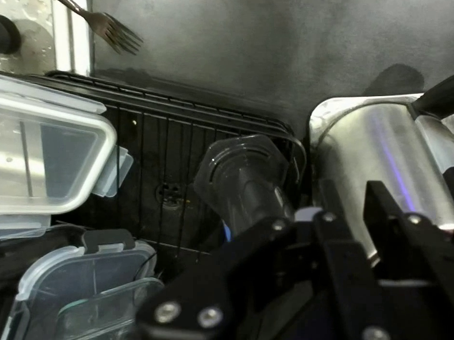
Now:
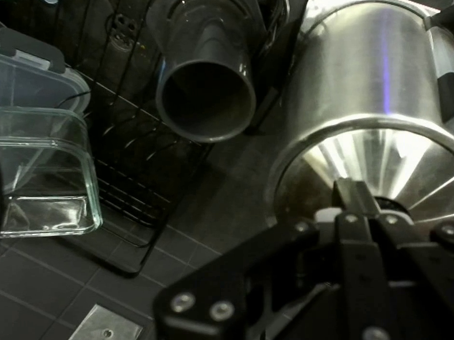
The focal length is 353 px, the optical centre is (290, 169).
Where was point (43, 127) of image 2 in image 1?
[128, 298]
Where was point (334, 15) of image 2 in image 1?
[336, 127]
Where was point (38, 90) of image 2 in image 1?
[117, 268]
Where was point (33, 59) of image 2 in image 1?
[111, 246]
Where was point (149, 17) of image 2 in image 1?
[195, 186]
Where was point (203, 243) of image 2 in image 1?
out of view
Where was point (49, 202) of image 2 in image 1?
out of view
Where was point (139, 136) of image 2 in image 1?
hidden
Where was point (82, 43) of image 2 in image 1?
[139, 215]
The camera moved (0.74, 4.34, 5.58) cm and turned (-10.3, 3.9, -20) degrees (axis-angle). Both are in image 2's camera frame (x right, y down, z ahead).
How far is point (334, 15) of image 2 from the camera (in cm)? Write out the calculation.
Same point in image 1: (336, 127)
Lens distortion: small
Without the rotation = (336, 127) rotated by (10.3, -3.9, 20) degrees = (336, 77)
Disparity in y = 77 - 15 = 62 px
Pixels from centre = 77 - 169 = -92 px
Depth = (focal length * move down - pixels from centre * move ahead) / disparity = (353 * 4.34 - (-92) * 5.58) / 62 = (1532.02 - (-513.36)) / 62 = 2045.38 / 62 = 33.0 cm
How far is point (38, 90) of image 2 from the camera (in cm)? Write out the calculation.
Same point in image 1: (117, 268)
Lens distortion: small
Without the rotation = (117, 268) rotated by (10.3, -3.9, 20) degrees = (77, 136)
Disparity in y = 136 - 90 = 46 px
Pixels from centre = 136 - 169 = -33 px
Depth = (focal length * move down - pixels from centre * move ahead) / disparity = (353 * 4.34 - (-33) * 5.58) / 46 = (1532.02 - (-184.14)) / 46 = 1716.16 / 46 = 37.3 cm
